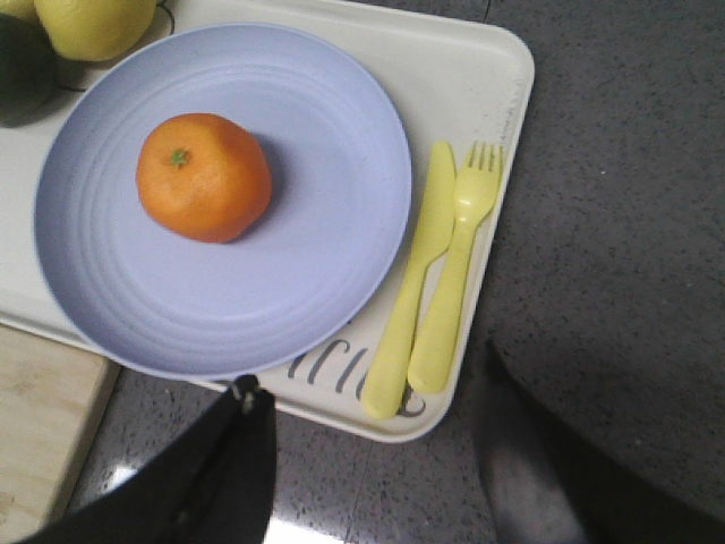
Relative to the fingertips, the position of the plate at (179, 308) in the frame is higher.
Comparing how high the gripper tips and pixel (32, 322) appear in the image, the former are lower.
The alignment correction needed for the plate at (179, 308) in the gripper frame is 11 centimeters to the left and 7 centimeters down.
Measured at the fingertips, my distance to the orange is 20 centimeters.
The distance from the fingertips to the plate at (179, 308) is 24 centimeters.
